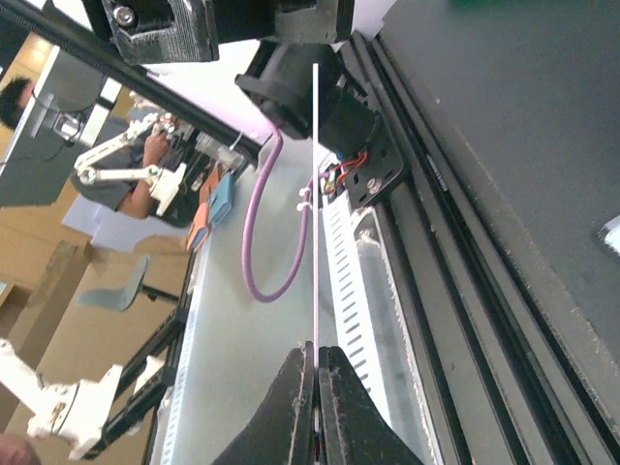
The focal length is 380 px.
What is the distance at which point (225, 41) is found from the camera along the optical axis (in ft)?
0.551

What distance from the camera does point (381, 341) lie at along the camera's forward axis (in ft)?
0.930

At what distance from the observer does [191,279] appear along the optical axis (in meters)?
0.786

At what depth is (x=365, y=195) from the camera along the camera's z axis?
37.5cm

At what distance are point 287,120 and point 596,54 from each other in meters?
0.234

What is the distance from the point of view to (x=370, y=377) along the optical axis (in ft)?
0.908

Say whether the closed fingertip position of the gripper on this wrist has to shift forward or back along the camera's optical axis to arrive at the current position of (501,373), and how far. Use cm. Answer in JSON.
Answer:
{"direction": "forward", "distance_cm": 11.0}

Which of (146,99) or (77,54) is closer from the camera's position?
(77,54)

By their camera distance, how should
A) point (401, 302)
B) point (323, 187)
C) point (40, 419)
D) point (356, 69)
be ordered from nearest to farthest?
1. point (401, 302)
2. point (323, 187)
3. point (356, 69)
4. point (40, 419)

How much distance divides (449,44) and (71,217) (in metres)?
3.747

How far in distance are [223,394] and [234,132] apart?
0.487 m

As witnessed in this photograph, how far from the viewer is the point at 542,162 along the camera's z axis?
241 mm

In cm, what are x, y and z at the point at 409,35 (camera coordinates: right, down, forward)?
(13.0, -24.9, 47.2)

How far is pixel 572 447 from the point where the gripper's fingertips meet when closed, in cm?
15.3

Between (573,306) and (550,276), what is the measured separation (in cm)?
2.1

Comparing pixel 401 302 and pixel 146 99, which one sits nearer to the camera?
pixel 401 302

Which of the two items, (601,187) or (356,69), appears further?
(356,69)

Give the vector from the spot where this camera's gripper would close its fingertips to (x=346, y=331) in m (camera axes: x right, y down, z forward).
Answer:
(0.031, 0.050, 0.225)

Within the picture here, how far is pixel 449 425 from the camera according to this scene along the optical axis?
0.213 m

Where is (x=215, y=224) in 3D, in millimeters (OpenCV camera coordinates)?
(-189, -20, 794)

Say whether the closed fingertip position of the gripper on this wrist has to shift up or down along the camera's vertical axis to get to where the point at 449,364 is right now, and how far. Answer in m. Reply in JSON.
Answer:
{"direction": "down", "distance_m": 0.047}

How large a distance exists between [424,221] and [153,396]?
21.85 inches

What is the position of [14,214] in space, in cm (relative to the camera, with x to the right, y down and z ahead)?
(-248.5, -16.3, 318.8)

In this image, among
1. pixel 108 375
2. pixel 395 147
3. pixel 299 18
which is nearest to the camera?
pixel 299 18

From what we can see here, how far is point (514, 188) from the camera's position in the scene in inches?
9.85

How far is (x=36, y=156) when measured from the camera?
2.584 ft

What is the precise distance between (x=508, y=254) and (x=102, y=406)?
0.823m
